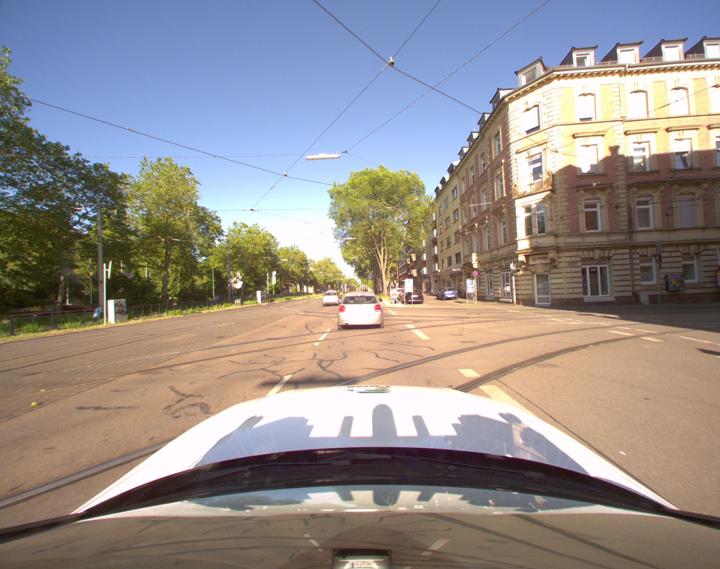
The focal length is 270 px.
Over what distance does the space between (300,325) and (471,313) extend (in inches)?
358

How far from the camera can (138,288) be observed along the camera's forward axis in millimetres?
27688

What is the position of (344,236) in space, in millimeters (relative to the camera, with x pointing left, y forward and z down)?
(2942, 38340, -6470)

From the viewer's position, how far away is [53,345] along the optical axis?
8.83 metres

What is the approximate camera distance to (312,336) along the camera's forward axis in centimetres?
875

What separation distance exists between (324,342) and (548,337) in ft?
20.4

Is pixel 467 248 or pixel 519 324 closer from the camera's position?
pixel 519 324

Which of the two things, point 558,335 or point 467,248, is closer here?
point 558,335

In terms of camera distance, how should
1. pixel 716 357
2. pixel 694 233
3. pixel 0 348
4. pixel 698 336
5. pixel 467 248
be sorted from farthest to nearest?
pixel 467 248
pixel 694 233
pixel 0 348
pixel 698 336
pixel 716 357

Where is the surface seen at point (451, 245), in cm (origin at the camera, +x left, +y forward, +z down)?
(-1190, 3706, -511)

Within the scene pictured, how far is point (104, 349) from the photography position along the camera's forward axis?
7.66 m

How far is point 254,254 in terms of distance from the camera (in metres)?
58.3

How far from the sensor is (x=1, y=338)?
10.4m

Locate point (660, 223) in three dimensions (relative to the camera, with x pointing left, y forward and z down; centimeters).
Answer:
(-1950, 1778, -386)

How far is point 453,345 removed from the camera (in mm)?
6851

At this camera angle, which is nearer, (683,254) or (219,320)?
(219,320)

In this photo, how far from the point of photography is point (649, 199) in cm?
1809

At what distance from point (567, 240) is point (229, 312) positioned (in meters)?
25.0

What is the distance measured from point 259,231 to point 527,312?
180ft

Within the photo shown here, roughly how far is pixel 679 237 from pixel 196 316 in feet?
109

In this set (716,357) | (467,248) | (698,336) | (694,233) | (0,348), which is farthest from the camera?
(467,248)

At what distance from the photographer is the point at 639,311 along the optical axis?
1359 centimetres

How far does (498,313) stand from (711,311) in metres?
9.16
